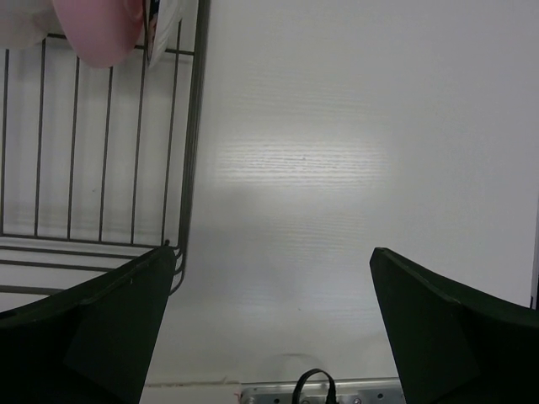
if the hand moves 0.06 metres straight ahead, does it still fall short of the rack @ (62,194) Yep.
Report fingertip-to-pink plate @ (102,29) range. Use meters. Just the number. 0.184
Tell me whether the rack @ (62,194) sits left of the fingers. Yep.
